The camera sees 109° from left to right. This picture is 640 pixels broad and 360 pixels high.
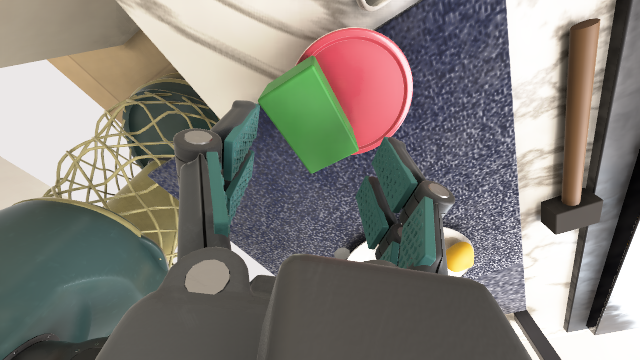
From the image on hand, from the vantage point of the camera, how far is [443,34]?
208 mm

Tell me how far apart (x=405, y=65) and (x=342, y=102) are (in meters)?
0.055

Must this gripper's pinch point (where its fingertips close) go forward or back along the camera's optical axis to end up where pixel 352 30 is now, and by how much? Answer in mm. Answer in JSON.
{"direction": "forward", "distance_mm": 27}

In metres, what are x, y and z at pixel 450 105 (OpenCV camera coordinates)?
(0.140, -0.080, 0.247)

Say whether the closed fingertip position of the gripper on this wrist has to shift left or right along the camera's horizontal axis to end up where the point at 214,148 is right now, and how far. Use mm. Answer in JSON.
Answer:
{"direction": "left", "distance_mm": 34}

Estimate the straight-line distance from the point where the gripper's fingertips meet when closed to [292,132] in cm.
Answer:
4.4

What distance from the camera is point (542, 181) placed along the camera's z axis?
32.4 cm

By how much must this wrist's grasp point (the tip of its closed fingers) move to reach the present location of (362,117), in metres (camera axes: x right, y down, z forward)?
(0.041, -0.049, 0.067)

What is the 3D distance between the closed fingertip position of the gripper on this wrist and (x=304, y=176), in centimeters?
16.5

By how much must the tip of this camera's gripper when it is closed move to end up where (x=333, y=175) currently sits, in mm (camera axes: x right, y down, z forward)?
(21, 1, 164)

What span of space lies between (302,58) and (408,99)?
3.65 inches

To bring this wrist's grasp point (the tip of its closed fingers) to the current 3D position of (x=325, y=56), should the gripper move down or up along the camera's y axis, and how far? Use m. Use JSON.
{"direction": "up", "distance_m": 0.087}

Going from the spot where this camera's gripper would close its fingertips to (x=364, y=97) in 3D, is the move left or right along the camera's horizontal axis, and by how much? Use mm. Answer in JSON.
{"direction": "right", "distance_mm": 41}

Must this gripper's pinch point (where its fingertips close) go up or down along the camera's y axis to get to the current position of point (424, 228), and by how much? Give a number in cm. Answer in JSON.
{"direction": "down", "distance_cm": 2.3}

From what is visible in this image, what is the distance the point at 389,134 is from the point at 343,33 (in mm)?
92

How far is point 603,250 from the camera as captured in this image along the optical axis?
0.403 meters

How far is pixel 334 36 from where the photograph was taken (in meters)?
0.165

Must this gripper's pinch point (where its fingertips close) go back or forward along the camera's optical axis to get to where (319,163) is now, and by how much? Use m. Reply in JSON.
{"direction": "forward", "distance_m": 0.046}

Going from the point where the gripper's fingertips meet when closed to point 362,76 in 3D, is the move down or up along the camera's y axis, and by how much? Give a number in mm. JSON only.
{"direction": "up", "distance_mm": 76}

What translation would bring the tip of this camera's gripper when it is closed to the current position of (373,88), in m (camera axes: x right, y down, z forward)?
(0.047, -0.068, 0.053)
